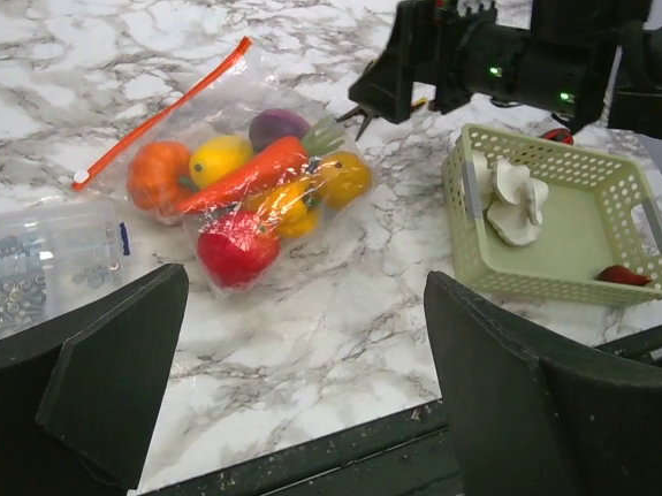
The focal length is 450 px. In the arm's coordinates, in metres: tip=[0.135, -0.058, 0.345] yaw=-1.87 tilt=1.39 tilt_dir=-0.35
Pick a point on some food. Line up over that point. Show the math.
Food: at (223, 153)
Where the gripper would land: (221, 410)
Offset right in the picture: about -0.028 m
Offset up in the picture: about 0.224 m
Picture right, in the arm's axes = (cos(yaw), sin(yaw)) = (cos(-1.87), sin(-1.87)) = (-0.295, -0.956)
Picture up, in the arm's axes = (-sin(yaw), cos(yaw)) = (0.956, -0.295)
Move = offset right * picture right + offset up * picture up = -0.028 * (-0.295, -0.956) + 0.224 * (0.956, -0.295) = (0.222, -0.039) m
New position = tip + move = (0.135, -0.058) + (0.222, -0.039) = (0.357, -0.097) m
Distance to move = sqrt(0.222^2 + (-0.039)^2) = 0.225 m
Lined up before moving (within 0.02 m)? 0.225 >= 0.02, so no
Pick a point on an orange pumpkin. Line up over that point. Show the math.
Orange pumpkin: at (158, 167)
Where the gripper would land: (221, 410)
Offset right in the picture: about -0.089 m
Offset up in the picture: about 0.210 m
Picture right, in the arm's axes = (cos(yaw), sin(yaw)) = (cos(-1.87), sin(-1.87)) = (-0.295, -0.956)
Picture up, in the arm's axes = (-sin(yaw), cos(yaw)) = (0.956, -0.295)
Move = offset right * picture right + offset up * picture up = -0.089 * (-0.295, -0.956) + 0.210 * (0.956, -0.295) = (0.227, 0.023) m
New position = tip + move = (0.135, -0.058) + (0.227, 0.023) = (0.362, -0.035) m
Distance to move = sqrt(0.227^2 + 0.023^2) = 0.228 m
Lined up before moving (within 0.02 m)? 0.228 >= 0.02, so no
